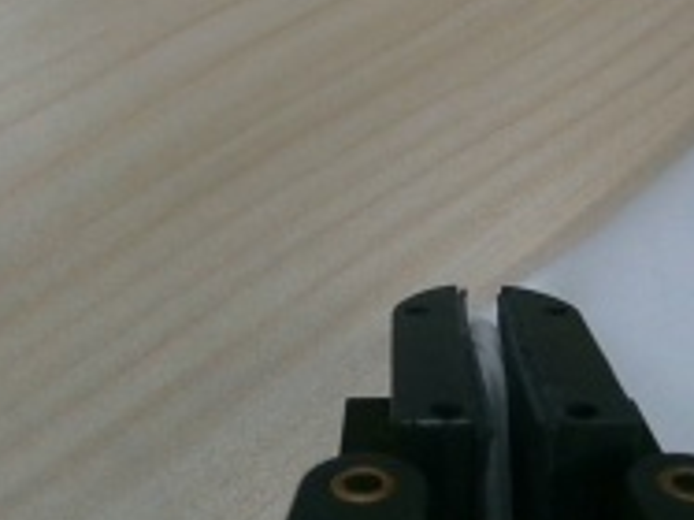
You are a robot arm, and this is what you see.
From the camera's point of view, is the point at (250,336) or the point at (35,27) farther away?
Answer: point at (35,27)
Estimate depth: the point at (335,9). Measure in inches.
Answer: 7.2
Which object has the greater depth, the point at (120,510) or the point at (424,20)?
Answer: point at (424,20)
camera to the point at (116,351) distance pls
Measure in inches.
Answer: 5.5
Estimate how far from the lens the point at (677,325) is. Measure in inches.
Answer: 5.5
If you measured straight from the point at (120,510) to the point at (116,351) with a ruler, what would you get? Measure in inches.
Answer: 1.1
